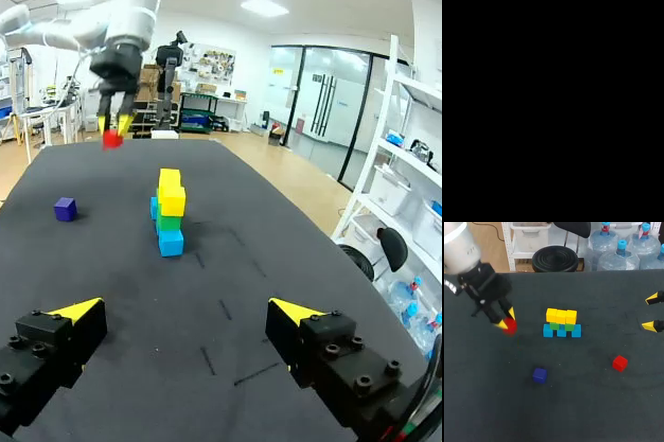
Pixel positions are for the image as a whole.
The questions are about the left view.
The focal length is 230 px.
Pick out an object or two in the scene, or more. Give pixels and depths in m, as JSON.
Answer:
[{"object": "purple cube", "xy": [66, 209], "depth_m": 0.311}]

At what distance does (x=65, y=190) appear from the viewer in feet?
1.317

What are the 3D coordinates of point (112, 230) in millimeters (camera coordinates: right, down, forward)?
(-176, 15, 333)

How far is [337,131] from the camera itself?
3.195 m

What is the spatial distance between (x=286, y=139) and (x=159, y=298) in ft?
15.104

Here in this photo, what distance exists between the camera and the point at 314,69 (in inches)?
126.12

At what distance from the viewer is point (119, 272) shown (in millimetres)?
270

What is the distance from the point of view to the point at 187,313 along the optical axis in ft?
0.803

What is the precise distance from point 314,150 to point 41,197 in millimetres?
4169

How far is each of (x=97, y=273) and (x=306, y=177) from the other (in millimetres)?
3179

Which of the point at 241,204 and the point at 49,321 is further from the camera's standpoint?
the point at 241,204

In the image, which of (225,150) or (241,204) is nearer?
(241,204)

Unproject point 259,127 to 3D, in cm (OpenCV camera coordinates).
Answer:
(87.2, -203.3, 458.0)

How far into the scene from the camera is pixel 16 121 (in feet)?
8.262

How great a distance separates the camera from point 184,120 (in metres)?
3.821

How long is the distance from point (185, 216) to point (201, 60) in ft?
14.663

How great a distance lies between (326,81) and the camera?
10.053 ft

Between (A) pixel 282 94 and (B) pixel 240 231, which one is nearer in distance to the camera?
(B) pixel 240 231
